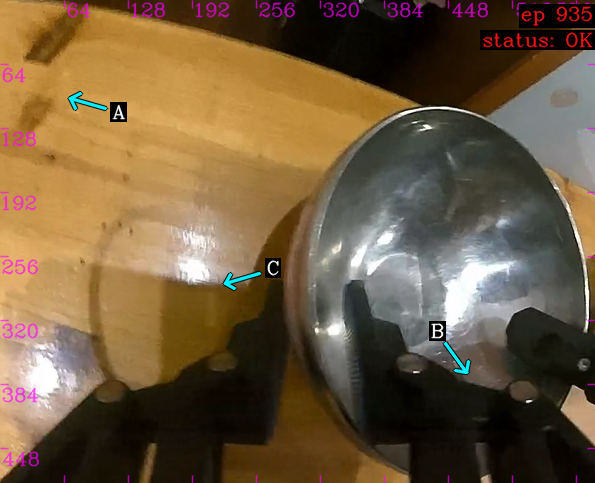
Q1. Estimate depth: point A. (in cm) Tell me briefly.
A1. Point A appears at a camera distance of 13.2 cm.

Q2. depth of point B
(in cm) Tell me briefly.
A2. Point B has a depth from the camera of 13.3 cm.

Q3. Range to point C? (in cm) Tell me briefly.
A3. The distance between the lens and point C is 14.1 cm.

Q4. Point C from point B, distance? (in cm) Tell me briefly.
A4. The 3D distance between point C and point B comes to 10.3 cm.

